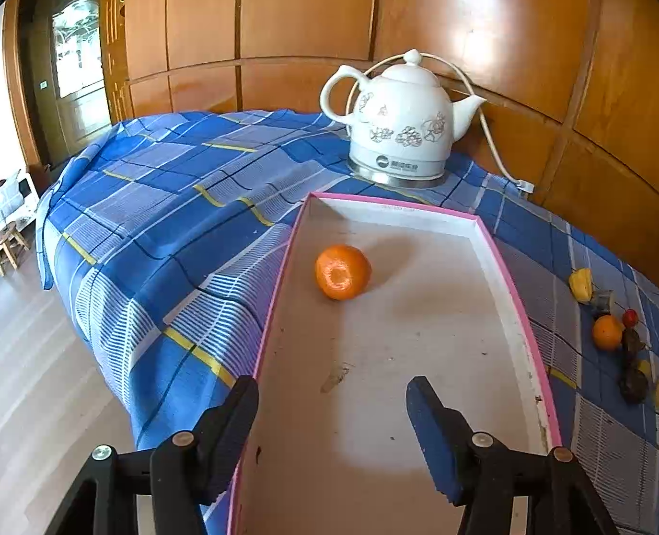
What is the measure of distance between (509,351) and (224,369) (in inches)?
8.33

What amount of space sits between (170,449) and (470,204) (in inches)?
16.73

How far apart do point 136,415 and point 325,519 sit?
0.479ft

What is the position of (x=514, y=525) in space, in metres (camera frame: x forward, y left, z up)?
(0.099, -0.115, -0.152)

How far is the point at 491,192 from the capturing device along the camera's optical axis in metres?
0.423

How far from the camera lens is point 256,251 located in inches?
10.30

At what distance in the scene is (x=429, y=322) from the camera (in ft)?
0.715

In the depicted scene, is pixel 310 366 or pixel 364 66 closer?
pixel 310 366

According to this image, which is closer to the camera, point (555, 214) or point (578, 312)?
point (578, 312)

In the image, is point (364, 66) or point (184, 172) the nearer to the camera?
point (184, 172)

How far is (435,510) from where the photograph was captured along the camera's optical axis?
0.379 feet

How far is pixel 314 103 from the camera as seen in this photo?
2.013 ft

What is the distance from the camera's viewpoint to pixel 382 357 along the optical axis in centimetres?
19.3

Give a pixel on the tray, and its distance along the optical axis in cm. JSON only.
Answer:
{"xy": [521, 314], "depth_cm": 19.5}

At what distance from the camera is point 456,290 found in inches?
9.64

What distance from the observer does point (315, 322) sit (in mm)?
212

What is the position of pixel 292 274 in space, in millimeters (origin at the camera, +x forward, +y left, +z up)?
(233, 29, -6)

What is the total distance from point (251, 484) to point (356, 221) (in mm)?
260
